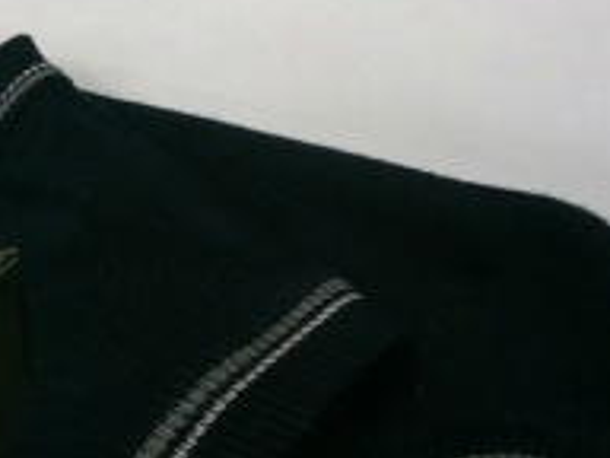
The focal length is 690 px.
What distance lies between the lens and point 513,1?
0.777 feet

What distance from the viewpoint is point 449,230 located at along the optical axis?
0.172m

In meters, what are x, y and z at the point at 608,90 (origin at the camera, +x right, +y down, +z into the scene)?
(0.089, -0.041, 0.209)

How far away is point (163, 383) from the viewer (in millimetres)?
139

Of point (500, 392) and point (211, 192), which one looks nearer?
point (500, 392)

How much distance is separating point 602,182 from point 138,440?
5.41 inches

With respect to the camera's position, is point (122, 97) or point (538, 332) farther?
point (122, 97)

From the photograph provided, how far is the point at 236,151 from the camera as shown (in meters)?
0.190

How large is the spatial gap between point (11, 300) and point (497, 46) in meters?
0.181

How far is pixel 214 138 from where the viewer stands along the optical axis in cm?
19.3

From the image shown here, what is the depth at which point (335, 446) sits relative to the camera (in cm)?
12.4

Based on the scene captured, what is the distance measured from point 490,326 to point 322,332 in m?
0.040

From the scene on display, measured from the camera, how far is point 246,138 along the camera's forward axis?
0.632 ft

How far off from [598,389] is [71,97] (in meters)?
0.153

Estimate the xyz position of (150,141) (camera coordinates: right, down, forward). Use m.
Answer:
(-0.043, -0.024, 0.189)

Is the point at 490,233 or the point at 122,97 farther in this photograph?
the point at 122,97

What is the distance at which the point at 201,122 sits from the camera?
0.646 ft
